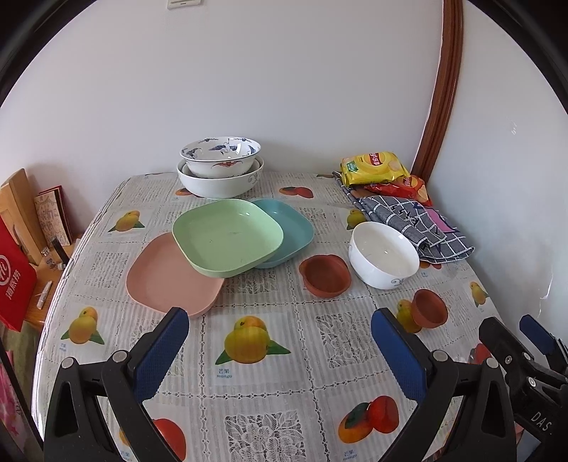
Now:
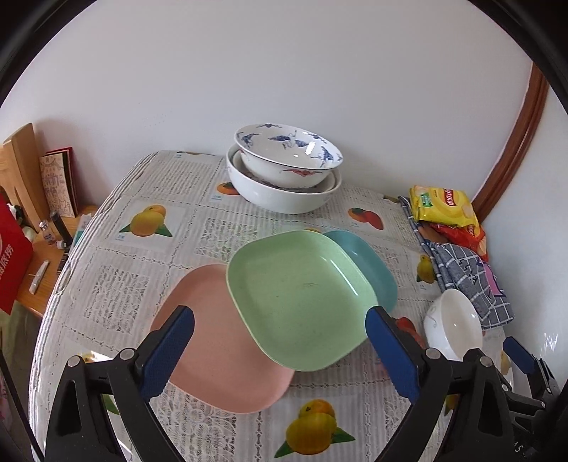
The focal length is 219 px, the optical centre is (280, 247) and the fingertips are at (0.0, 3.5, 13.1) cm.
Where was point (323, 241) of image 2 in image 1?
[242, 203]
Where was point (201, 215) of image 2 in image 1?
[164, 211]
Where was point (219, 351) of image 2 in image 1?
[175, 285]
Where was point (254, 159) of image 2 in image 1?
[194, 163]
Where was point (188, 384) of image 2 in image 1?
[152, 304]
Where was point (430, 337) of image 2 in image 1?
[354, 264]
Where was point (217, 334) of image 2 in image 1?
[174, 275]
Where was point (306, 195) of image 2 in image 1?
[232, 178]
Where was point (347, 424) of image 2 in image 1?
[280, 337]
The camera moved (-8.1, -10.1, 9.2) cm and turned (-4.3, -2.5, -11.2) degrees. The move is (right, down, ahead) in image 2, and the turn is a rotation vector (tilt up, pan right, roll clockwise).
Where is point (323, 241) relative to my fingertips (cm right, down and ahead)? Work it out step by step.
In image 1: (242, 203)
Lens distortion: small
Corrected for the turn = (242, 203) rotated by (4.3, 2.5, 11.2) degrees = (262, 180)
Disparity in x = 262 − 323 = -61 px
Pixels from centre = 262 − 280 = -18 px
Depth = (focal length × move right − pixels from centre × move ahead) / disparity = (219 × (-8.1) − (-18) × 9.2) / (-61) = (-1773.9 − (-165.6)) / (-61) = -1608.3 / (-61) = 26.4 cm
Right of the camera ≈ 5.3 cm
Down from the camera ≈ -0.7 cm
Offset = (right, down, depth) − fingertips = (5.3, -0.7, 26.4) − (0.0, 3.5, 13.1) = (5.3, -4.2, 13.3) cm
Between the fingers? no
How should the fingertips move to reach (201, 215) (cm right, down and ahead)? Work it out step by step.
In image 1: (164, 211)
Lens distortion: too large to triangulate
Estimated depth ≈ 31.4 cm
Right of the camera ≈ -11.9 cm
Down from the camera ≈ -4.8 cm
Offset = (right, down, depth) − fingertips = (-11.9, -4.8, 31.4) − (0.0, 3.5, 13.1) = (-11.9, -8.3, 18.3) cm
Between the fingers? no
